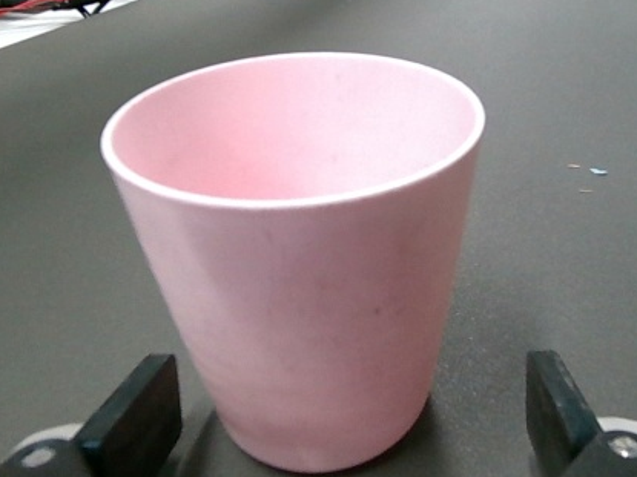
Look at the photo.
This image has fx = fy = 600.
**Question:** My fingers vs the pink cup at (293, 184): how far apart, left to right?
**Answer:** 1.7 cm left

